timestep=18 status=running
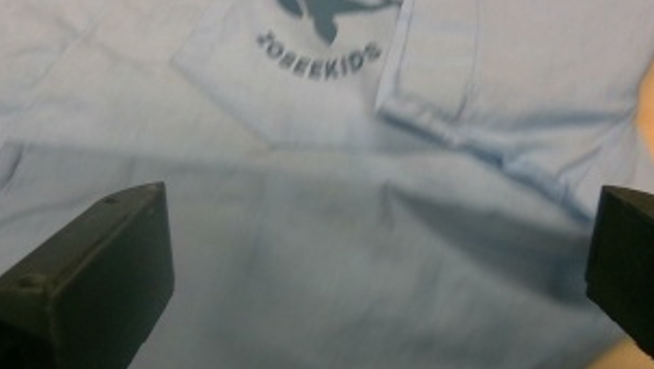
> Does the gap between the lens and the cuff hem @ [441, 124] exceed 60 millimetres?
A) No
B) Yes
B
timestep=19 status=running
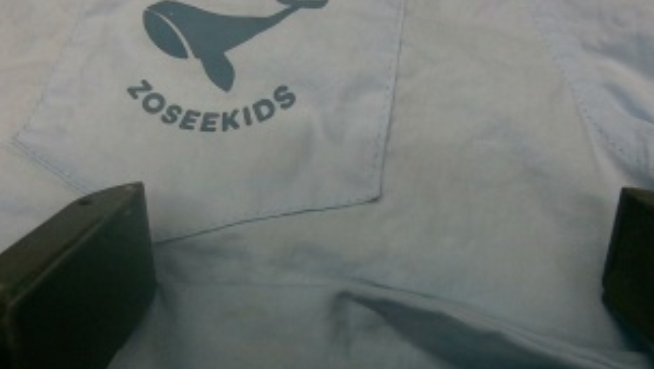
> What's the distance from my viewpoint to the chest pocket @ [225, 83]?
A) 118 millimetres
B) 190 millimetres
A
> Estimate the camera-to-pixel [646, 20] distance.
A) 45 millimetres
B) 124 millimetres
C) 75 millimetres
B
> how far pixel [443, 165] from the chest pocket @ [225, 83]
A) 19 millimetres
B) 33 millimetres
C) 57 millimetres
C
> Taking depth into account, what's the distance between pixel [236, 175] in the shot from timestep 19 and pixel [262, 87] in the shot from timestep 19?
25 millimetres
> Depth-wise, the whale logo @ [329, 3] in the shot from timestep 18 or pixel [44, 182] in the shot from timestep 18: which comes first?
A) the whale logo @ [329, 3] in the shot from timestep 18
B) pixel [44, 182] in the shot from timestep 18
B
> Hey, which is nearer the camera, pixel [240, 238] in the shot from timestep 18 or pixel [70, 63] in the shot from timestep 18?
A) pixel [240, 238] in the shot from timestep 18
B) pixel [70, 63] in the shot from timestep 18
A
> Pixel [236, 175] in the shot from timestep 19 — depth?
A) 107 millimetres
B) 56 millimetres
A
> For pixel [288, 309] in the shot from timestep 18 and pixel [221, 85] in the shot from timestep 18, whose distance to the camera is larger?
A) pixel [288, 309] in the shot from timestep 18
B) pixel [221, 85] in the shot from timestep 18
B
